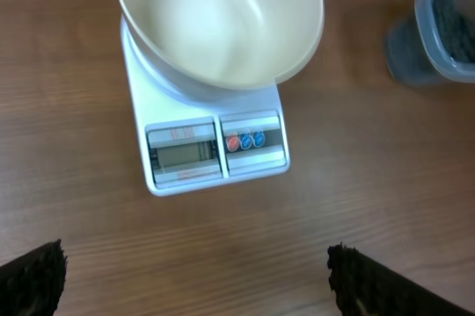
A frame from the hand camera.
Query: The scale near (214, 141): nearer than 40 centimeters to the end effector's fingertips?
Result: yes
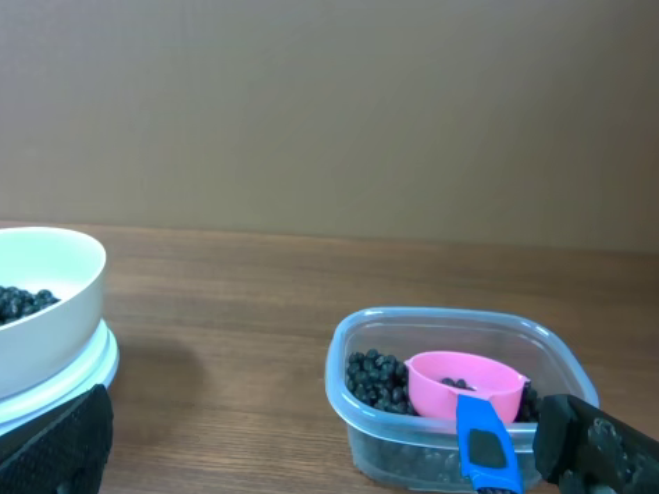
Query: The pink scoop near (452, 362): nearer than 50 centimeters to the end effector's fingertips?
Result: yes
